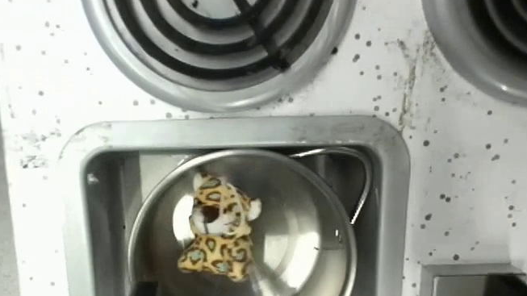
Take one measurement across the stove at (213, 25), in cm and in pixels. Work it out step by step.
Real size ≈ 12.0 cm
Edges: (90, 25), (347, 25)
Size in pixels = 347 - 90 = 257 px
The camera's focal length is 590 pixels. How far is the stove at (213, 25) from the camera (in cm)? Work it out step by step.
Distance = focal length × real size / size in pixels = 590 × 12.0 / 257 = 27.5 cm
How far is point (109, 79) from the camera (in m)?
0.293
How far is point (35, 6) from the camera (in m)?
0.284
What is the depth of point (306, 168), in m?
0.288
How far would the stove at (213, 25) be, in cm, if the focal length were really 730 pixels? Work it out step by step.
Distance = focal length × real size / size in pixels = 730 × 12.0 / 257 = 34.1 cm
